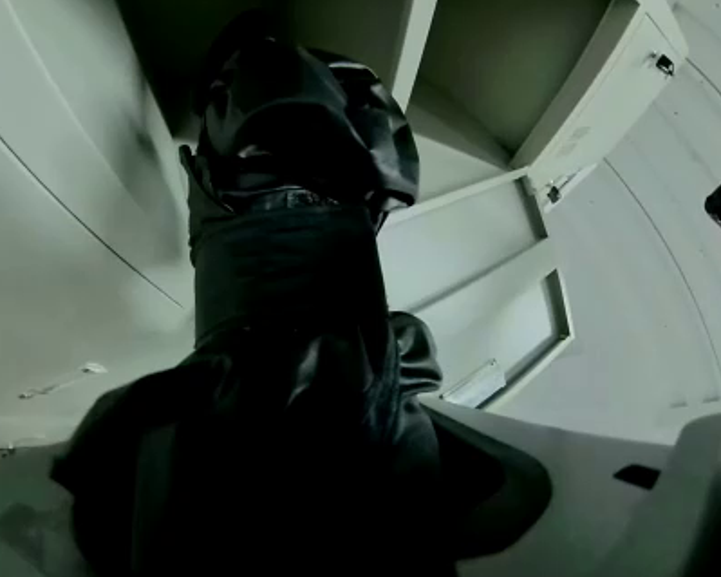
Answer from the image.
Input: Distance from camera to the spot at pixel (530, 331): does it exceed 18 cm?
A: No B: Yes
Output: B
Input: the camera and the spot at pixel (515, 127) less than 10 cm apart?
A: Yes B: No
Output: B
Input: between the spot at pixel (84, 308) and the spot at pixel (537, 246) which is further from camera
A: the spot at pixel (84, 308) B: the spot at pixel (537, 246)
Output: B
